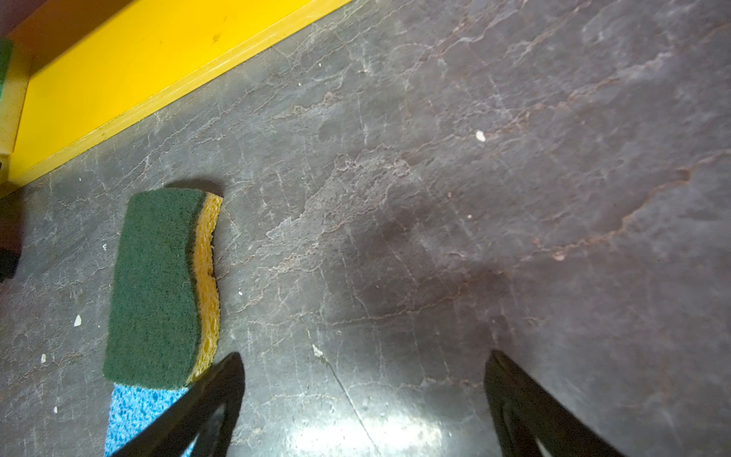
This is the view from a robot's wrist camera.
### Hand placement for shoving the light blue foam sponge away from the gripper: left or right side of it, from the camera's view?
right

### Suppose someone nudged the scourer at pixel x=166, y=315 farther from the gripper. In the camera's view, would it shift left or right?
left

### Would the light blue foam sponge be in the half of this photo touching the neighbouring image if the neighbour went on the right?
no

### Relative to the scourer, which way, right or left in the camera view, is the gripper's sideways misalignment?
right

